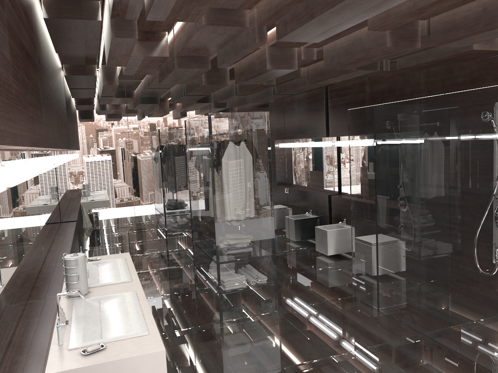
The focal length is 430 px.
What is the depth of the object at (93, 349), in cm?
192.6
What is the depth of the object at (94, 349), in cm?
192.7
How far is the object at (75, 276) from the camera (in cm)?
268.7
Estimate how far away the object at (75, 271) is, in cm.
268.3
